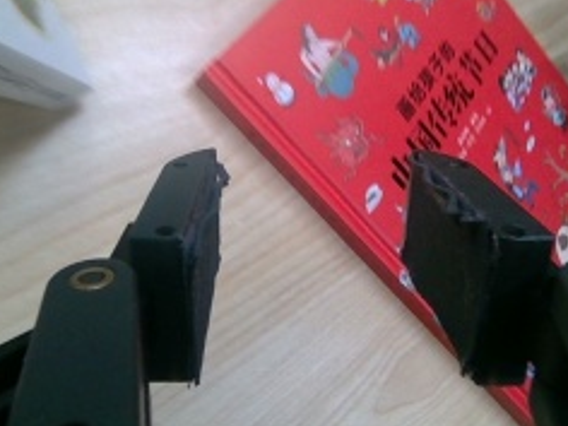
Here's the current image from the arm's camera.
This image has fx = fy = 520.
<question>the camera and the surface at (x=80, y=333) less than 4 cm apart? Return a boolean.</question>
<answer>False</answer>
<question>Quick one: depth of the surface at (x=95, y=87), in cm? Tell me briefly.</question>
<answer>Looking through the camera, the surface at (x=95, y=87) is about 17.8 cm away.</answer>
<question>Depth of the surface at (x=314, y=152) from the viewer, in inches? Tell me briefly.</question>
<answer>In camera coordinates, the surface at (x=314, y=152) has a depth of 8.2 in.</answer>
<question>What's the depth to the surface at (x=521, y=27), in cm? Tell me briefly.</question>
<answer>The range from the camera to the surface at (x=521, y=27) is 29.1 cm.</answer>
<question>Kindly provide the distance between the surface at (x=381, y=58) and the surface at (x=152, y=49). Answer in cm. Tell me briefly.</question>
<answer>distance from the surface at (x=381, y=58) to the surface at (x=152, y=49) is roughly 10.2 cm</answer>
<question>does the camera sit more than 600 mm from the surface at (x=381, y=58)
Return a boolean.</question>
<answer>False</answer>
